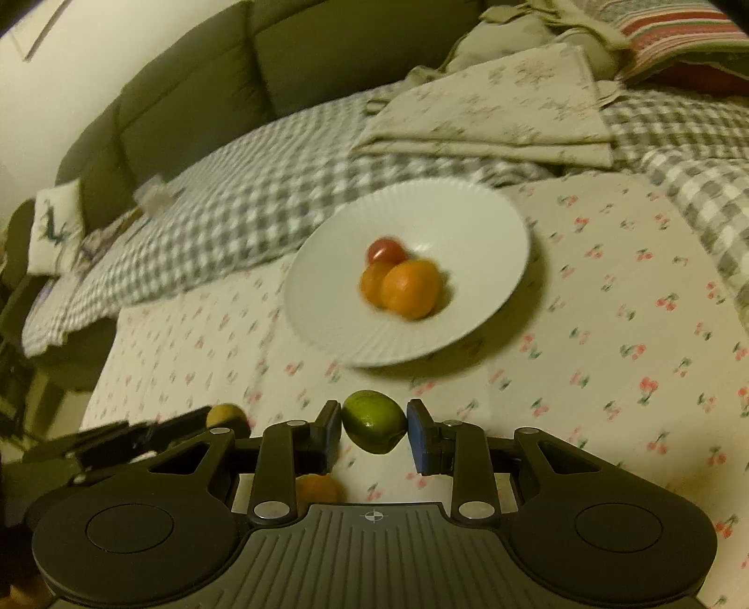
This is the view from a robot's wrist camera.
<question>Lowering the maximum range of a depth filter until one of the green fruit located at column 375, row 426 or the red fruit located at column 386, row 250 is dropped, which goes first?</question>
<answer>The red fruit.</answer>
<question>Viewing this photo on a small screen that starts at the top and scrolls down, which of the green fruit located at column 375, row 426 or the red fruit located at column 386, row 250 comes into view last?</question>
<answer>The green fruit.</answer>
